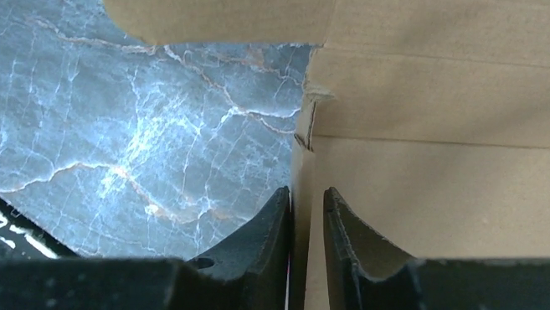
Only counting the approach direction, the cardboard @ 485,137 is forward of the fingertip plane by 3.9 centimeters.
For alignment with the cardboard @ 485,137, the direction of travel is right.
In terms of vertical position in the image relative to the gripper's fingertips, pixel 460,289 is further down.
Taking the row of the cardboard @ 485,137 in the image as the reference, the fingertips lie below it.
